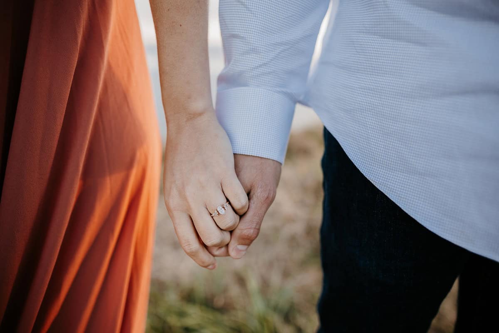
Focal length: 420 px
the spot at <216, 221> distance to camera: 15 inches
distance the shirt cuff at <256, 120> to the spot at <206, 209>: 4 inches
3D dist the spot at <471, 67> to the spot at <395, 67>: 2 inches
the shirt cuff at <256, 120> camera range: 16 inches
